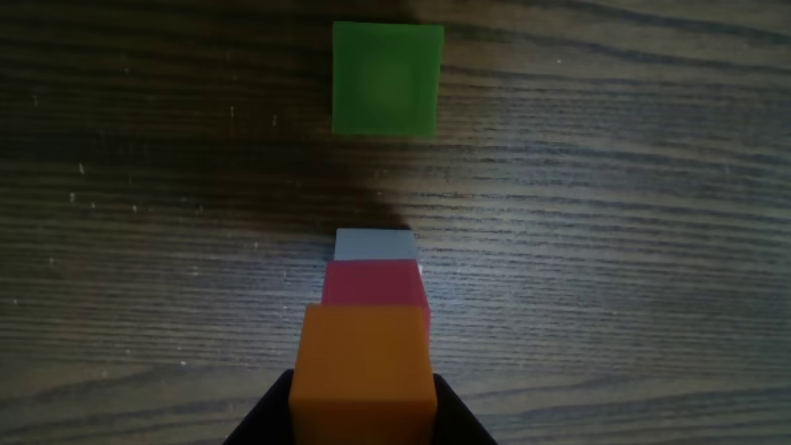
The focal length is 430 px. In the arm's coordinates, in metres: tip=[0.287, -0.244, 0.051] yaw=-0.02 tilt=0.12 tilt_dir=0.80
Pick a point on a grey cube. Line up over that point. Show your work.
Grey cube: pixel (375, 245)
Spot straight below the gripper: (357, 399)
Gap right in the picture ≈ 0.008 m
Gap up in the picture ≈ 0.015 m
Picture right, in the arm's axes = (cos(yaw), sin(yaw)) = (cos(-0.02), sin(-0.02)) = (1.000, -0.020)
Picture up, in the arm's axes = (-sin(yaw), cos(yaw)) = (0.020, 1.000)
Move = gap right × picture right + gap up × picture up = 0.008 × (1.000, -0.020) + 0.015 × (0.020, 1.000) = (0.008, 0.015) m
New position = tip + move = (0.287, -0.244) + (0.008, 0.015) = (0.295, -0.229) m
Distance to move = √(0.008² + 0.015²) = 0.017 m
Lined up before the move (within 0.02 m)? 0.017 < 0.02, so yes
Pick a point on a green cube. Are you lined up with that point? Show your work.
Green cube: pixel (387, 77)
Spot straight below the gripper: (357, 399)
Gap right in the picture ≈ 0.009 m
Gap up in the picture ≈ 0.067 m
Picture right, in the arm's axes = (cos(yaw), sin(yaw)) = (cos(-0.02), sin(-0.02)) = (1.000, -0.020)
Picture up, in the arm's axes = (-sin(yaw), cos(yaw)) = (0.020, 1.000)
Move = gap right × picture right + gap up × picture up = 0.009 × (1.000, -0.020) + 0.067 × (0.020, 1.000) = (0.010, 0.067) m
New position = tip + move = (0.287, -0.244) + (0.010, 0.067) = (0.297, -0.177) m
Distance to move = √(0.010² + 0.067²) = 0.068 m
Lined up (within 0.02 m)? 0.068 ≥ 0.02, so no
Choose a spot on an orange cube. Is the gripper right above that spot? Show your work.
Orange cube: pixel (364, 379)
Spot straight below the gripper: (357, 399)
Gap right in the picture ≈ 0.002 m
Gap up in the picture ≈ 0.017 m
Picture right, in the arm's axes = (cos(yaw), sin(yaw)) = (cos(-0.02), sin(-0.02)) = (1.000, -0.020)
Picture up, in the arm's axes = (-sin(yaw), cos(yaw)) = (0.020, 1.000)
Move = gap right × picture right + gap up × picture up = 0.002 × (1.000, -0.020) + 0.017 × (0.020, 1.000) = (0.002, 0.017) m
New position = tip + move = (0.287, -0.244) + (0.002, 0.017) = (0.289, -0.227) m
Distance to move = √(0.002² + 0.017²) = 0.017 m
Lined up (within 0.02 m)? 0.017 < 0.02, so yes
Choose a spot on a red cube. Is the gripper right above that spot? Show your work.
Red cube: pixel (376, 284)
Spot straight below the gripper: (357, 399)
Gap right in the picture ≈ 0.006 m
Gap up in the picture ≈ 0.015 m
Picture right, in the arm's axes = (cos(yaw), sin(yaw)) = (cos(-0.02), sin(-0.02)) = (1.000, -0.020)
Picture up, in the arm's axes = (-sin(yaw), cos(yaw)) = (0.020, 1.000)
Move = gap right × picture right + gap up × picture up = 0.006 × (1.000, -0.020) + 0.015 × (0.020, 1.000) = (0.006, 0.015) m
New position = tip + move = (0.287, -0.244) + (0.006, 0.015) = (0.293, -0.229) m
Distance to move = √(0.006² + 0.015²) = 0.016 m
Lined up (within 0.02 m)? 0.016 < 0.02, so yes
